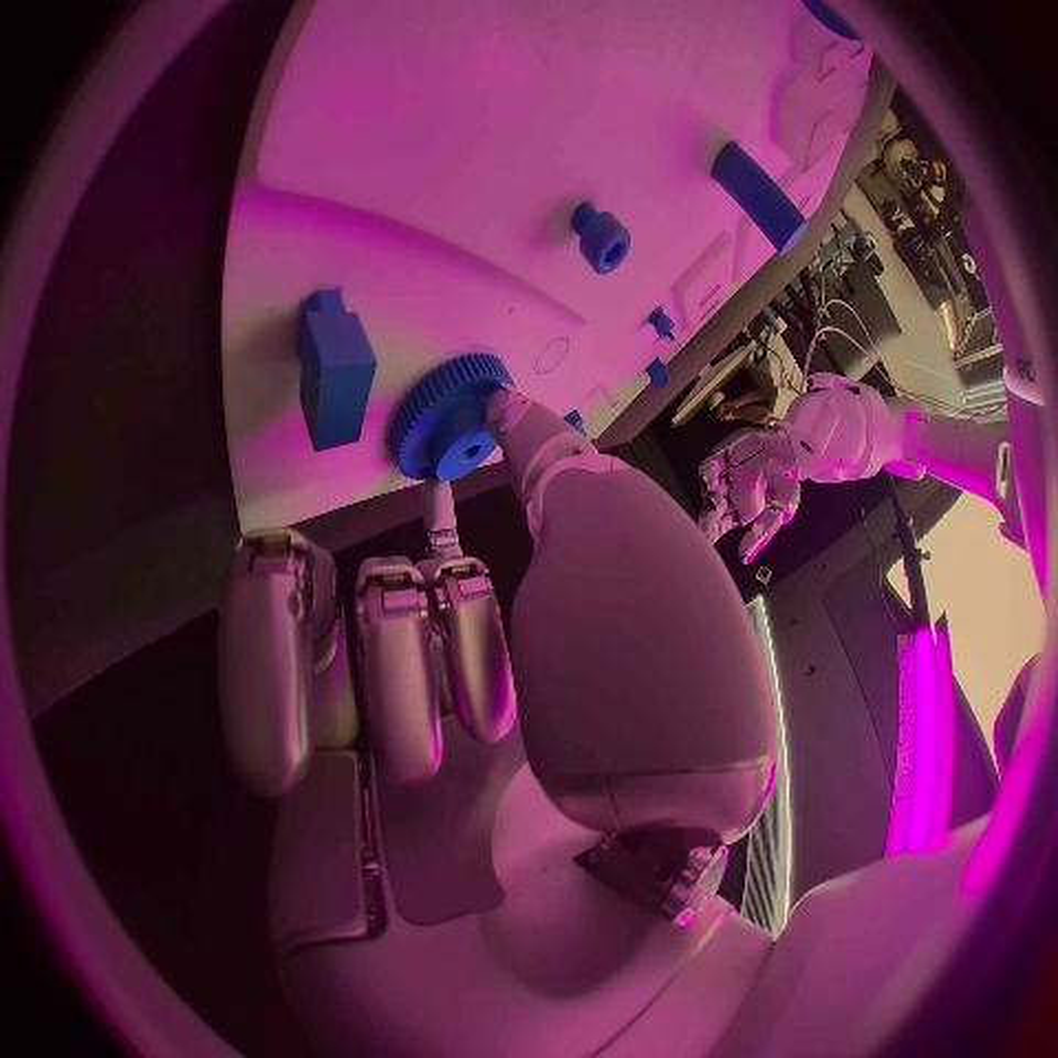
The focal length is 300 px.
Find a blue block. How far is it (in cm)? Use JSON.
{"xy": [336, 364], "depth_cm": 4.9}
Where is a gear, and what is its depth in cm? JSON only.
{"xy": [450, 422], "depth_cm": 11.2}
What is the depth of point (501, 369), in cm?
11.8
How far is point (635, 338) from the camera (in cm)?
20.0
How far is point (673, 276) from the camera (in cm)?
15.1
